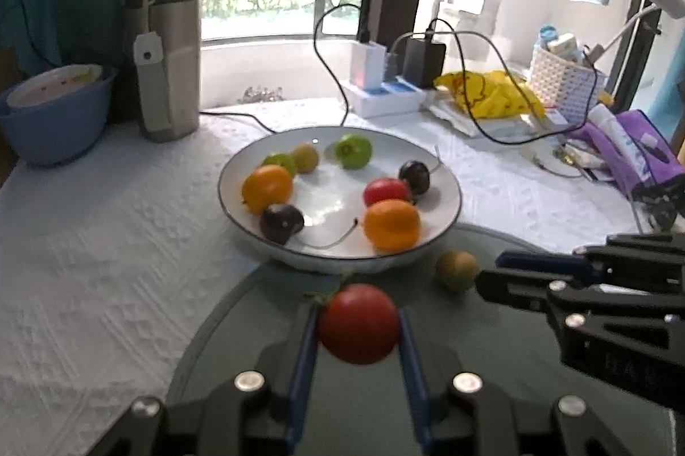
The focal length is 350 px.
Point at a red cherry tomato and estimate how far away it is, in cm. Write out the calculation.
Location: (358, 322)
Edges: (331, 354), (389, 296)
Size in the image = sqrt((389 - 331)**2 + (354 - 296)**2) = 82 px
Real size ~ 2.7 cm
Depth = focal length * real size / size in the image = 350 * 2.7 / 82 = 11.5 cm
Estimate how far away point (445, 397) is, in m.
0.075
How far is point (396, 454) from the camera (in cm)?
13.9
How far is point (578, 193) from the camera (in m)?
0.337
